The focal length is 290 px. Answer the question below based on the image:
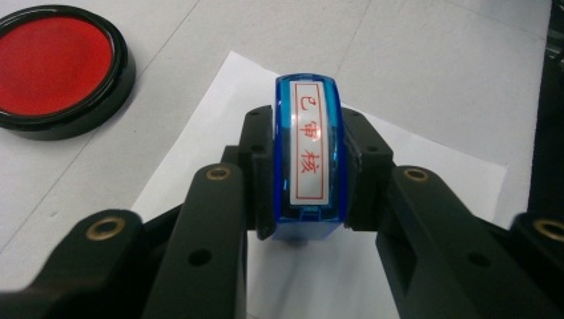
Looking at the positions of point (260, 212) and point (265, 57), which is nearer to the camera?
point (260, 212)

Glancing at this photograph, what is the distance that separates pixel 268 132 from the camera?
9.7cm

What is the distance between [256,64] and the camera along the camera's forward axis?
15.4 cm

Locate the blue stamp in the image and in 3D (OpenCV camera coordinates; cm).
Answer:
[313, 156], at (1.0, -0.1, 9.4)

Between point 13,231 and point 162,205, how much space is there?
0.059 m

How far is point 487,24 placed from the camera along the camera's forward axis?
17.6 cm

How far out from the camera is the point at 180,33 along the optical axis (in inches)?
6.22

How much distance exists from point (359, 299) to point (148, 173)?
10.5cm

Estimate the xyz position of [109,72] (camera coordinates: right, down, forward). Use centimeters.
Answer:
(-7.9, -4.0, 13.2)

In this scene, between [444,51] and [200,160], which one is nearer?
[200,160]

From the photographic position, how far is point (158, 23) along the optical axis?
16.0 centimetres

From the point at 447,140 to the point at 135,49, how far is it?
16.9cm

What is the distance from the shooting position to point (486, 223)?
73 millimetres

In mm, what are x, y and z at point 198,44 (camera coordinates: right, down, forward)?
(-45, -63, 156)

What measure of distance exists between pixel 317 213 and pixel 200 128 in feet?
0.245

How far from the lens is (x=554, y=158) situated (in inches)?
6.08

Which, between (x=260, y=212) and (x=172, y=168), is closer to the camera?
(x=260, y=212)

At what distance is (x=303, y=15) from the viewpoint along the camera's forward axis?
6.63 inches
